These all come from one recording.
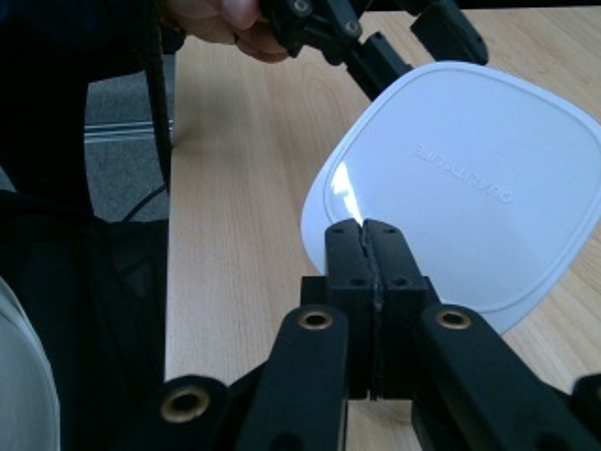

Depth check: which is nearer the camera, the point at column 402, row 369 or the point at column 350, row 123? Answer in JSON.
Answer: {"estimate": "point at column 402, row 369"}
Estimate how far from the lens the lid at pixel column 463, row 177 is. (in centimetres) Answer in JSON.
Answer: {"estimate_cm": 14.4}
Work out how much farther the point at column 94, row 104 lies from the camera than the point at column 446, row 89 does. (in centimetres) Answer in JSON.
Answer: {"estimate_cm": 134.2}
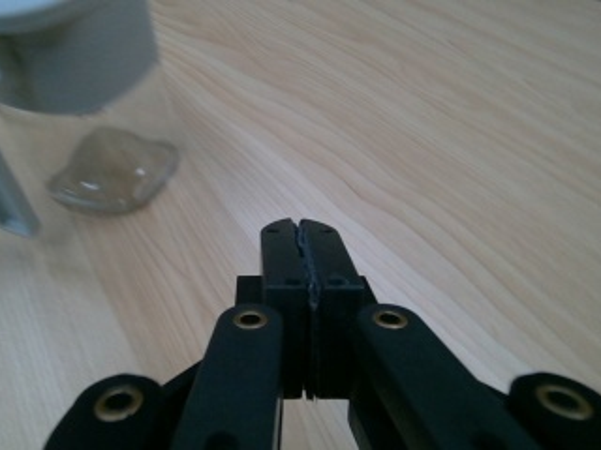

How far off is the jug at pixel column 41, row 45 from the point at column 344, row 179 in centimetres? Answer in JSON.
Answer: {"estimate_cm": 16.8}
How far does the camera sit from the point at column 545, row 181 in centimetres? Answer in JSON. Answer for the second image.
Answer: {"estimate_cm": 25.9}
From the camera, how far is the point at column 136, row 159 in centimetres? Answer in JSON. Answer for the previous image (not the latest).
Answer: {"estimate_cm": 131.3}
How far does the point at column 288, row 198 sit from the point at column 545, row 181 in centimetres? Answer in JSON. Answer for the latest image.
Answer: {"estimate_cm": 15.5}
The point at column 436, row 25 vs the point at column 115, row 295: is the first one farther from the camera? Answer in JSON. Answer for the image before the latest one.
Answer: {"estimate": false}
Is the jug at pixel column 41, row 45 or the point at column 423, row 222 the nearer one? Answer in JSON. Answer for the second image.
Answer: {"estimate": "jug at pixel column 41, row 45"}
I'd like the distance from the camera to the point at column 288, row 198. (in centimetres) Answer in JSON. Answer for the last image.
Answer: {"estimate_cm": 23.9}
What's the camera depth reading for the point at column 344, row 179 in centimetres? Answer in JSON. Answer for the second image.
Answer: {"estimate_cm": 25.2}
